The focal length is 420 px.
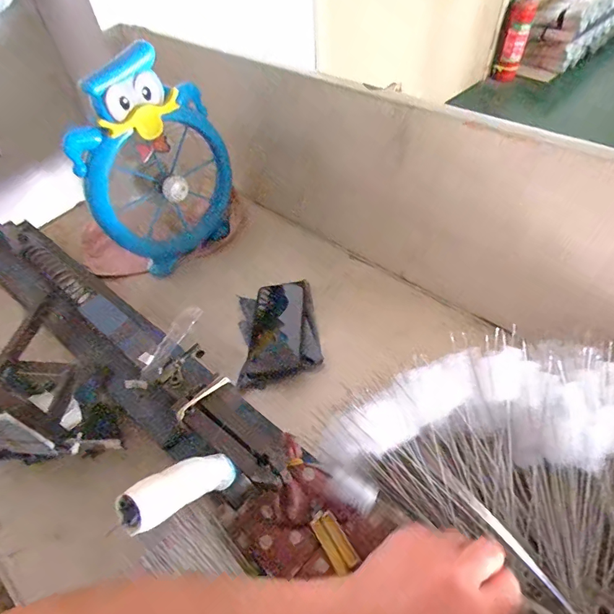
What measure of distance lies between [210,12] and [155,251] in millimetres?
842

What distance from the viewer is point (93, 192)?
57.5 cm

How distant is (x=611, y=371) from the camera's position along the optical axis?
15.40 inches

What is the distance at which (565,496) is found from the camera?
0.383 meters

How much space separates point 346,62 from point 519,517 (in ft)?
5.815

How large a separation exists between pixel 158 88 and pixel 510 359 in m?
0.536

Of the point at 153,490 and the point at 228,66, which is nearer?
the point at 153,490

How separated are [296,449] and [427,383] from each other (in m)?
0.147

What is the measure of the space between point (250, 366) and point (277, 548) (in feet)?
0.755

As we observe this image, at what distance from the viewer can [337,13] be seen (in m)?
1.502

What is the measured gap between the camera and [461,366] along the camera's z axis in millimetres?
387

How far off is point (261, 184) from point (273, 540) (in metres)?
0.548

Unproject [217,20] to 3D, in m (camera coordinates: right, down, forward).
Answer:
(-0.254, -0.815, 1.179)

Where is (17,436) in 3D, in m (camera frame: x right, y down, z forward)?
(-0.287, 0.128, 0.411)

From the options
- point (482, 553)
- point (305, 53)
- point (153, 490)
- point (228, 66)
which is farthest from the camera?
point (305, 53)

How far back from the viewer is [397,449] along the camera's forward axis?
0.394 metres

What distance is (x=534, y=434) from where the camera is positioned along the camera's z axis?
384 millimetres

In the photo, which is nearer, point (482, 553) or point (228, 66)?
point (482, 553)

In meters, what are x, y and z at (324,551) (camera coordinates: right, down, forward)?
(0.016, 0.231, 0.391)

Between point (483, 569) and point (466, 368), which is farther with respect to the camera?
point (466, 368)

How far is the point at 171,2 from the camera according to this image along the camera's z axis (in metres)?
0.992

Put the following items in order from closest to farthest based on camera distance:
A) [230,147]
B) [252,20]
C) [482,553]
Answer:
[482,553] → [230,147] → [252,20]

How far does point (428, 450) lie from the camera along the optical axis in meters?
0.392
